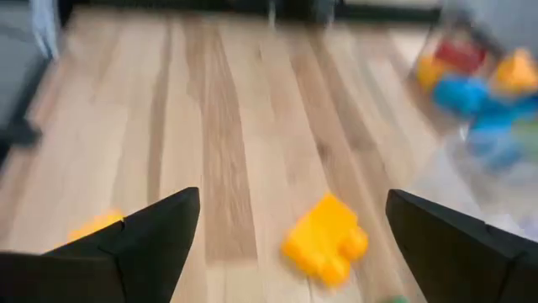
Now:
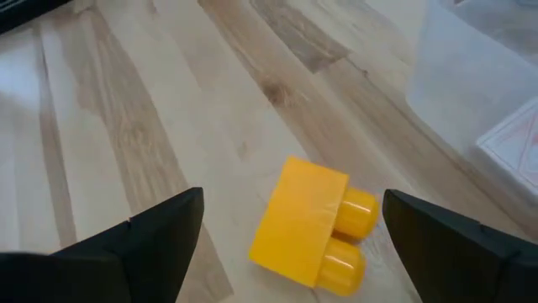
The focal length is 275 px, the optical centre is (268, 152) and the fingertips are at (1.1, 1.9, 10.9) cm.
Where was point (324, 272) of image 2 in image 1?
[325, 269]
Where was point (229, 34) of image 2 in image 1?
[305, 98]
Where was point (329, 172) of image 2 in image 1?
[348, 211]
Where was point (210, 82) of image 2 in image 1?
[283, 124]
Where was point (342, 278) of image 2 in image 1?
[333, 276]
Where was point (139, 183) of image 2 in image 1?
[215, 168]
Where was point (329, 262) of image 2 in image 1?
[330, 264]
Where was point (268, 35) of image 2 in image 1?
[330, 111]
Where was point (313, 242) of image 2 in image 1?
[326, 249]
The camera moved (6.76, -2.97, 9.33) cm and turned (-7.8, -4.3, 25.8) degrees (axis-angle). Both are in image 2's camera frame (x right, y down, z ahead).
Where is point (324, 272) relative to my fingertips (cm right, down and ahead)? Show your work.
Match in image 1: (325, 269)
Lens distortion: small
Corrected for the turn = (325, 269) rotated by (7.8, 4.3, -25.8) degrees = (380, 191)
Disparity in y = 191 − 272 = -81 px
Pixels from centre = 191 − 152 = 39 px
Depth = (focal length × move down − pixels from centre × move ahead) / disparity = (275 × (-2.97) − 39 × 9.33) / (-81) = (-816.75 − 363.87) / (-81) = -1180.62 / (-81) = 14.6 cm
Right of the camera = (x − centre x) × depth / focal length = (324 − 268) × 14.6 / 275 = 3.0 cm
Down from the camera = (y − centre y) × depth / focal length = (272 − 152) × 14.6 / 275 = 6.4 cm
From the fingertips = (right, down, depth) − fingertips = (3.0, 6.4, 14.6) − (1.1, 1.9, 10.9) = (1.9, 4.5, 3.7) cm
Between the fingers? no
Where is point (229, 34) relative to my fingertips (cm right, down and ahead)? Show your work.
Match in image 1: (305, 98)
Lens distortion: small
Corrected for the turn = (305, 98) rotated by (7.8, 4.3, -25.8) degrees = (290, 42)
Disparity in x = 290 − 229 = 61 px
Pixels from centre = 290 − 268 = 22 px
Depth = (focal length × move right − pixels from centre × move ahead) / disparity = (275 × 6.76 − 22 × 9.33) / 61 = (1859 − 205.26) / 61 = 1653.74 / 61 = 27.1 cm
Right of the camera = (x − centre x) × depth / focal length = (229 − 268) × 27.1 / 275 = -3.8 cm
Down from the camera = (y − centre y) × depth / focal length = (34 − 152) × 27.1 / 275 = -11.6 cm
From the fingertips = (right, down, depth) − fingertips = (-3.8, -11.6, 27.1) − (1.1, 1.9, 10.9) = (-4.9, -13.5, 16.2) cm
Between the fingers? no
